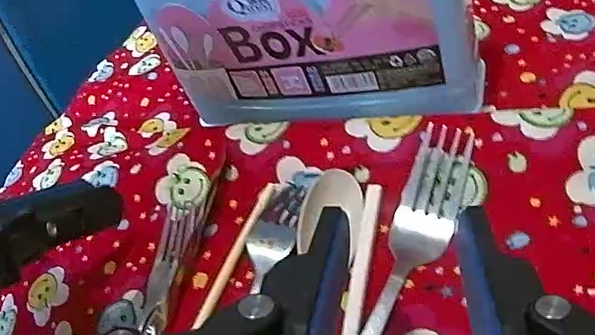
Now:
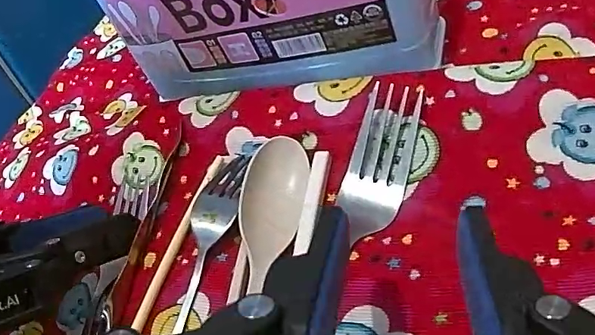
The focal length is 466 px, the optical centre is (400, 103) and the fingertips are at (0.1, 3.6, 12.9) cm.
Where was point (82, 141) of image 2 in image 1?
[121, 158]
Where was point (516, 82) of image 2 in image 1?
[558, 129]
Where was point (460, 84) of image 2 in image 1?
[506, 128]
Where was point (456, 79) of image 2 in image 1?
[502, 124]
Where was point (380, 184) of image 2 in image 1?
[431, 218]
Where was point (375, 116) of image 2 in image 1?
[428, 155]
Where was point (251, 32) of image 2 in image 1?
[306, 67]
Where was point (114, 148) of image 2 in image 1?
[157, 168]
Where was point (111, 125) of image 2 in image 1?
[152, 144]
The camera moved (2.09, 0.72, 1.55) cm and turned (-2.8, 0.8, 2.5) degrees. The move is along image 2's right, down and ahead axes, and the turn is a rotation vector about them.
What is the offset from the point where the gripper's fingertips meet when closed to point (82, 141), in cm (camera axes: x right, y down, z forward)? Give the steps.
In image 1: (121, 158)
Lens distortion: too large to triangulate
Depth by eye ~ 25.5 cm
Right of the camera ~ -21.1 cm
Down from the camera ~ 2.5 cm
Offset = (right, down, depth) - fingertips = (-21.1, 2.5, 25.5) - (0.1, 3.6, 12.9) = (-21.2, -1.1, 12.6) cm
Between the fingers? no
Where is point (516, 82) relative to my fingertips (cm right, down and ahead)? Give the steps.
In image 1: (558, 129)
Lens distortion: too large to triangulate
Depth by eye ~ 19.1 cm
Right of the camera ~ 4.9 cm
Down from the camera ~ -0.9 cm
Offset = (right, down, depth) - fingertips = (4.9, -0.9, 19.1) - (0.1, 3.6, 12.9) = (4.8, -4.5, 6.2) cm
Between the fingers? no
